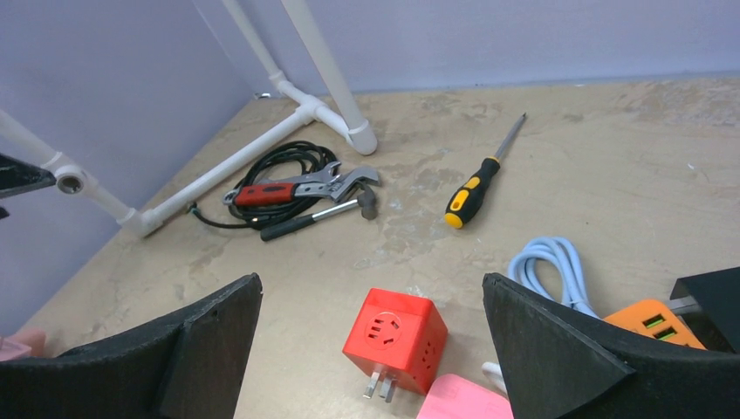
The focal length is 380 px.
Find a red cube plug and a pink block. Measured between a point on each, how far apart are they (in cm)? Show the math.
Red cube plug: pixel (394, 342), depth: about 28.3 cm
Pink block: pixel (462, 400), depth: about 27.9 cm
Offset across the image: about 6.5 cm
Depth offset = 28.3 - 27.9 = 0.4 cm
Total distance = sqrt(offset across the image^2 + depth offset^2) = sqrt(6.5^2 + 0.4^2) = 6.5 cm
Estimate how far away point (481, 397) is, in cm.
27.5
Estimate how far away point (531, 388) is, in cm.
10.2
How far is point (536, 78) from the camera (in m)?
0.55
